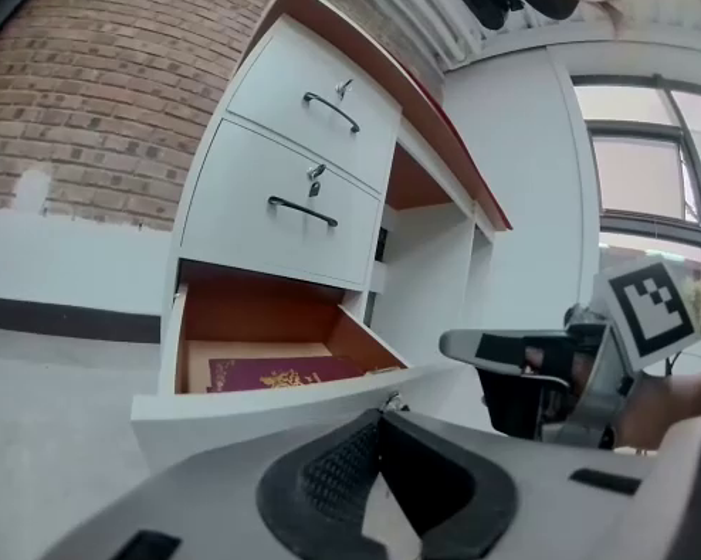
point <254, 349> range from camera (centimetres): 36
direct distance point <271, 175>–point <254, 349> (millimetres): 285
